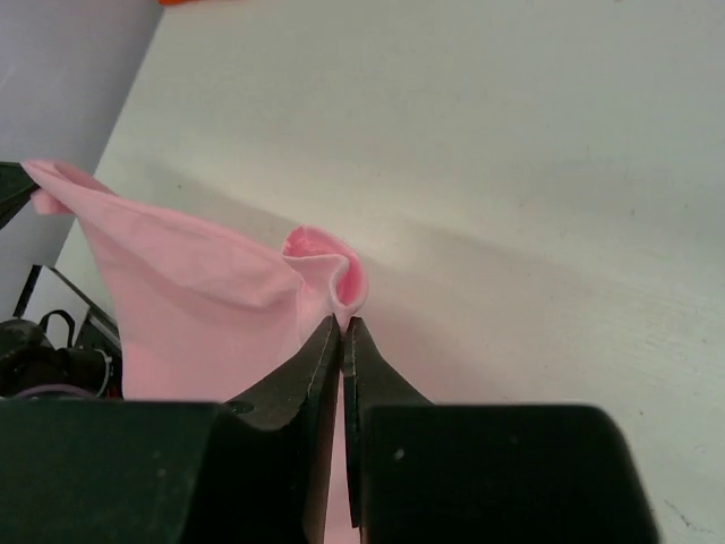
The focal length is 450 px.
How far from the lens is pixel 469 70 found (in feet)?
1.314

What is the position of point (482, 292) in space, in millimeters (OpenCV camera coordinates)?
(94, 11, 350)

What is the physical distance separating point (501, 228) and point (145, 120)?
60.6 cm

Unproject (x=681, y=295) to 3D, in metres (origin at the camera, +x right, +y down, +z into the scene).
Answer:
(0.204, 0.011, 0.281)

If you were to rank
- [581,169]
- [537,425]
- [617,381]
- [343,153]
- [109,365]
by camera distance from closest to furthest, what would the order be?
[537,425]
[617,381]
[581,169]
[343,153]
[109,365]

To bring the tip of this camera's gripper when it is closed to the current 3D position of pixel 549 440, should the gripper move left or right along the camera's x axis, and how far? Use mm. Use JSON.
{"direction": "right", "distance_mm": 20}

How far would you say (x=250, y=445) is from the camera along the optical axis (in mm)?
39

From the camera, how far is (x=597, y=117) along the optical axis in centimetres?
33.2

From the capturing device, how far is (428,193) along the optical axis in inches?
15.54

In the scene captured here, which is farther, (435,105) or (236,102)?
(236,102)

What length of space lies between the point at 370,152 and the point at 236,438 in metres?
0.428

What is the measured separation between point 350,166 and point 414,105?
8.4 cm

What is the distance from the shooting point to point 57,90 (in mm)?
703

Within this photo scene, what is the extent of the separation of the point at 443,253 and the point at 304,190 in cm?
18.1

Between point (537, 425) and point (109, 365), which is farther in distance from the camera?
point (109, 365)

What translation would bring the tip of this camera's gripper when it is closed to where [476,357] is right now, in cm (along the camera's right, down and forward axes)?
(9.4, 4.4, 19.2)

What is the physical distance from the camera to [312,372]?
9.7 cm

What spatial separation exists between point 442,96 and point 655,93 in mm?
170

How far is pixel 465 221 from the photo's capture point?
1.217ft

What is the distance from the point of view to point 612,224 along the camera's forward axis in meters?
0.311

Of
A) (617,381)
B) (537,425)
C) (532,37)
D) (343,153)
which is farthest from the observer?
(343,153)

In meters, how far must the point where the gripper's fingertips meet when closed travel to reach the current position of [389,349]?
0.238

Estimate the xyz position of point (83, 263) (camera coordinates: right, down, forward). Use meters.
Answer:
(-0.445, -0.024, 0.700)

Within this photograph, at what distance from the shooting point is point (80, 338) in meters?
0.649

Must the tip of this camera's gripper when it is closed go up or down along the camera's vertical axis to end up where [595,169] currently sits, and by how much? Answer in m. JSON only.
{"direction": "up", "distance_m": 0.097}

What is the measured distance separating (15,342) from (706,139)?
26.20 inches

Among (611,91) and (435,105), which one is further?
(435,105)
